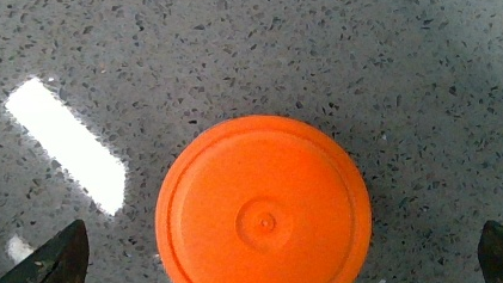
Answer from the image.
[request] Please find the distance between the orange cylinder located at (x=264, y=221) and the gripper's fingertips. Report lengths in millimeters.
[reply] Around 4 millimeters to the orange cylinder located at (x=264, y=221).
